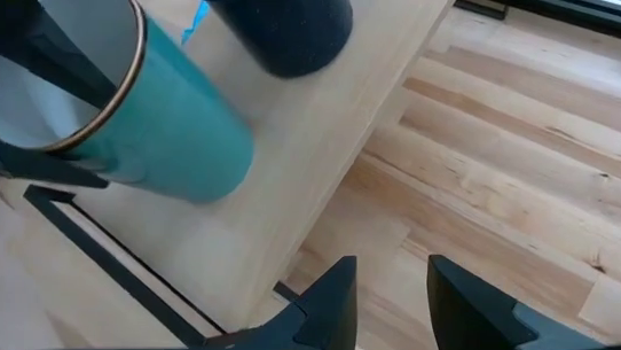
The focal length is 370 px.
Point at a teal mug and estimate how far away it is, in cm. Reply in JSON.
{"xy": [164, 141], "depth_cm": 19.7}
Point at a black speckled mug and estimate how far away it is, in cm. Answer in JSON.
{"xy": [293, 32], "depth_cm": 24.0}
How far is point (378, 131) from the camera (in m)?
0.426
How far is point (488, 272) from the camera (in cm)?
35.9
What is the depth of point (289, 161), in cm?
27.2
